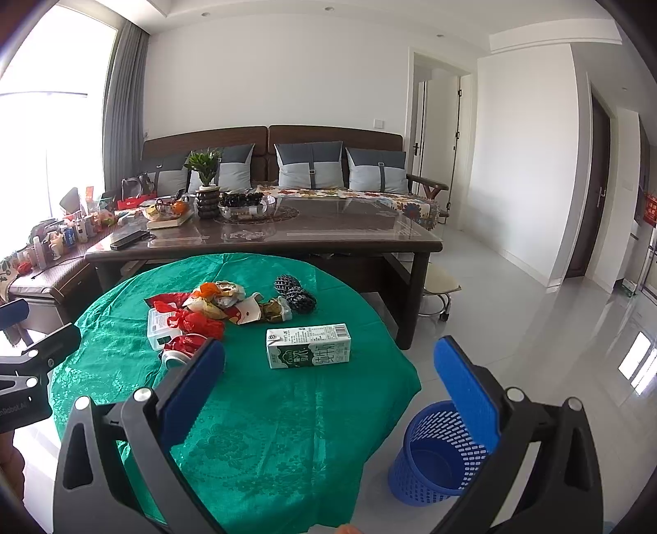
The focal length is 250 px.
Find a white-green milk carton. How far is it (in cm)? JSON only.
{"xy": [304, 345], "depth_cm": 33.5}
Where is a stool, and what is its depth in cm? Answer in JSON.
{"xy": [439, 282], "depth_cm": 110.8}
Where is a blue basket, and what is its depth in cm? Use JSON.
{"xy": [439, 459], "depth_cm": 53.5}
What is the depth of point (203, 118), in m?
1.82
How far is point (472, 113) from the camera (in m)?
2.14
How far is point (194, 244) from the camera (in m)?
0.69
